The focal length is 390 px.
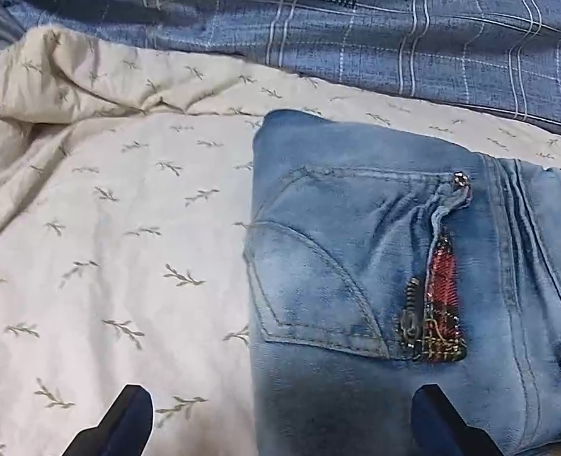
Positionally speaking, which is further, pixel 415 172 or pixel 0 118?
pixel 0 118

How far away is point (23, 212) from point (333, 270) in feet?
0.798

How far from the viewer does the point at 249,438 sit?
0.160 meters

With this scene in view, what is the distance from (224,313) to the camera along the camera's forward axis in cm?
20.5

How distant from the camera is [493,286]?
16.9cm

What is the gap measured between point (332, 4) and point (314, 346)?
1.333ft

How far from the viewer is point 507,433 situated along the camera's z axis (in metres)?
0.118

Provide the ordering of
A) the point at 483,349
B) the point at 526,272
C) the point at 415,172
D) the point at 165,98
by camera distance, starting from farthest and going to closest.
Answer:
the point at 165,98, the point at 415,172, the point at 526,272, the point at 483,349

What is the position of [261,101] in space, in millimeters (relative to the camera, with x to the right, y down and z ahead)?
(-19, -133, 395)

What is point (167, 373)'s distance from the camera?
0.584ft

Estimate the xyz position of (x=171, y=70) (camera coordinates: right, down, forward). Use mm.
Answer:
(-120, -181, 403)

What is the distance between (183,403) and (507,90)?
1.665 feet

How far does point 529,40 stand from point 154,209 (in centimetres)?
50.7

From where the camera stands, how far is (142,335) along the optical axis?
190mm

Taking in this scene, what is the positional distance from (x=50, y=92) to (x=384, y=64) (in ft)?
1.206

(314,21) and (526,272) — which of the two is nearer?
(526,272)

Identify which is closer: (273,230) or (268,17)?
(273,230)

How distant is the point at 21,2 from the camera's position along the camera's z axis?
373 millimetres

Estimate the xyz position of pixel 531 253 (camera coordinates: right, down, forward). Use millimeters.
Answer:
(140, 9, 185)

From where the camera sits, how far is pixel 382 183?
202mm

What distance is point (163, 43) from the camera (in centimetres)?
42.3

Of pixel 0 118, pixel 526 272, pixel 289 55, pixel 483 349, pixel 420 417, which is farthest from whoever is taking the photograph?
pixel 289 55

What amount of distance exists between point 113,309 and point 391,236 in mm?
152
